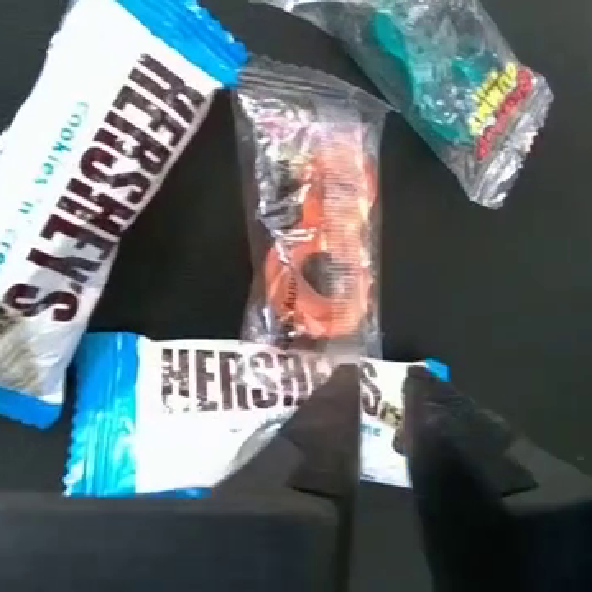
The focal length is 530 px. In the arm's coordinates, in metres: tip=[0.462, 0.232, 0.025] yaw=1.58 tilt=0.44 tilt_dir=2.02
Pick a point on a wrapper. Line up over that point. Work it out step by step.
Wrapper: at (277, 387)
Spot straight below the gripper: (329, 356)
Gap right in the image ≈ -0.018 m
Gap up in the image ≈ -0.002 m
Image right, in the arm's axes = (cos(yaw), sin(yaw)) = (cos(1.58), sin(1.58)) = (-0.009, 1.000)
Image up, in the arm's axes = (-sin(yaw), cos(yaw)) = (-1.000, -0.009)
Move = gap right * image right + gap up * image up = -0.018 * (-0.009, 1.000) + (-0.002) * (-1.000, -0.009) = (0.002, -0.018) m
New position = tip + move = (0.462, 0.232) + (0.002, -0.018) = (0.464, 0.214) m
Length of the move = sqrt(0.002^2 + (-0.018)^2) = 0.018 m
Lined up before moving (within 0.02 m)? 0.018 < 0.02, so yes
